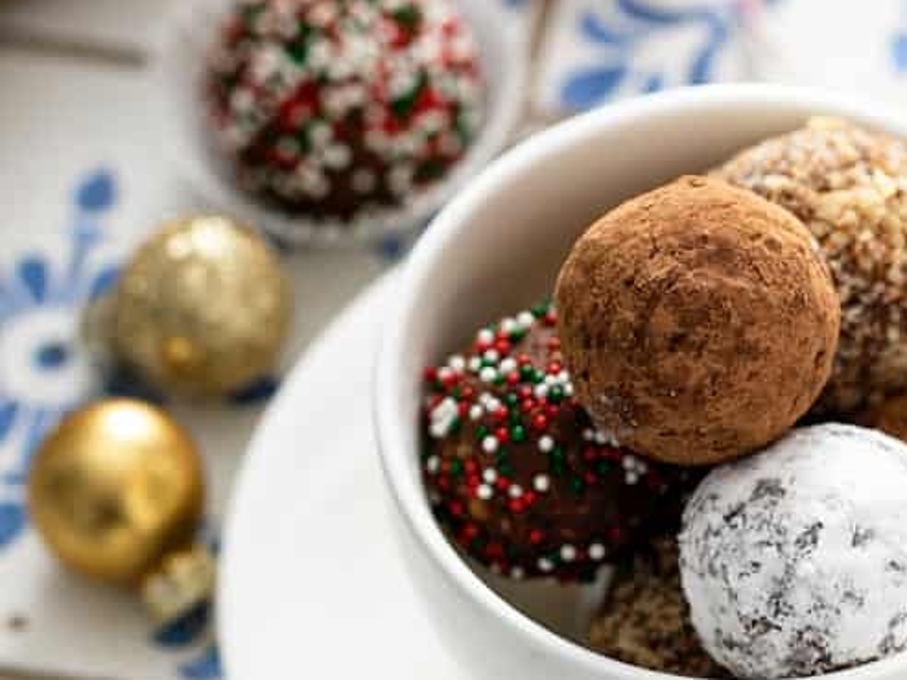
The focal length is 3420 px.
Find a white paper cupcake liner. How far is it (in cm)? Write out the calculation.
Position in the image: (196, 115)
Endpoints: (168, 118), (520, 52)
Size in pixels = sqrt((520 - 168)**2 + (118 - 52)**2) = 358 px
True size ~ 5.6 cm
Depth = focal length * true size / size in pixels = 3420 * 5.6 / 358 = 53.5 cm
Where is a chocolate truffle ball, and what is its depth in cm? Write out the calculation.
Position in the image: (695, 323)
Endpoints: (657, 192), (738, 454)
Size in pixels = sqrt((738 - 657)**2 + (454 - 192)**2) = 274 px
True size ~ 3.1 cm
Depth = focal length * true size / size in pixels = 3420 * 3.1 / 274 = 38.7 cm
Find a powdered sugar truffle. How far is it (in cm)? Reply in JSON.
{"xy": [821, 553], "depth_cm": 38.6}
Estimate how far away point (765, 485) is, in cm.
39.3
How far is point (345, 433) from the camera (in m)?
0.465
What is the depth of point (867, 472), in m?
0.393
